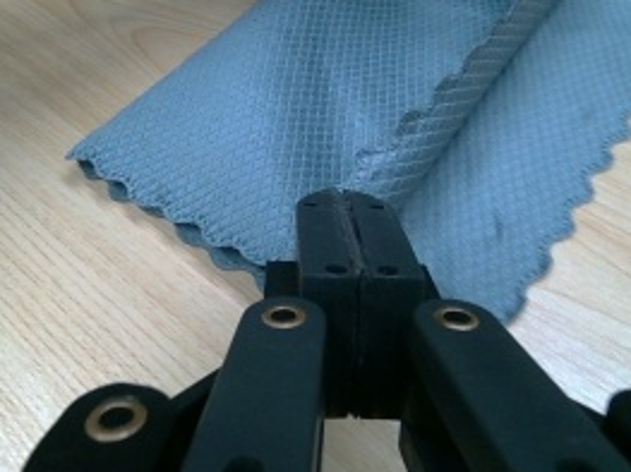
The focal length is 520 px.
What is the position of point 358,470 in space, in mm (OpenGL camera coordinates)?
(9, -47, -105)

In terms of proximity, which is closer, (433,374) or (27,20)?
(433,374)

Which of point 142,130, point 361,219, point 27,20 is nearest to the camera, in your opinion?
point 361,219

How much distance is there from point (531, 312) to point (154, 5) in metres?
0.178

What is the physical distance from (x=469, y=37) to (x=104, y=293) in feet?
0.456

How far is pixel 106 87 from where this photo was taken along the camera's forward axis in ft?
0.576

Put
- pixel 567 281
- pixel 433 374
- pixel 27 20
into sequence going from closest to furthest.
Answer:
pixel 433 374, pixel 567 281, pixel 27 20

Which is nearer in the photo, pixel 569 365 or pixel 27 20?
pixel 569 365

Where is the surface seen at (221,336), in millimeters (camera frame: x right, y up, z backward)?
(-22, -24, -122)

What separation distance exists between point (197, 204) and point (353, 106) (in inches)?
2.15

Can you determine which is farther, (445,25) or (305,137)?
(445,25)

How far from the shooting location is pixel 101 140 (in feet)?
0.495

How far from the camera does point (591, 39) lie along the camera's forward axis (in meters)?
0.173

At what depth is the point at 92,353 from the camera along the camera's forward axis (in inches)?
4.76

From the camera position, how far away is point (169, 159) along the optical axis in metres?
0.138

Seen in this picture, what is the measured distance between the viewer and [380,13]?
0.180 m

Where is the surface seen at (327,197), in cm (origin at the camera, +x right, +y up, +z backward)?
(0.2, 0.8, -10.9)

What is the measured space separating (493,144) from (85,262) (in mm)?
115

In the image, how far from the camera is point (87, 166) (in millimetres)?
155

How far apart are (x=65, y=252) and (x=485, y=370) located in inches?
4.52

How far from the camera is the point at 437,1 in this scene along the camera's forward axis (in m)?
0.186

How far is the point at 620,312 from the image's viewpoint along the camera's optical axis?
0.394ft
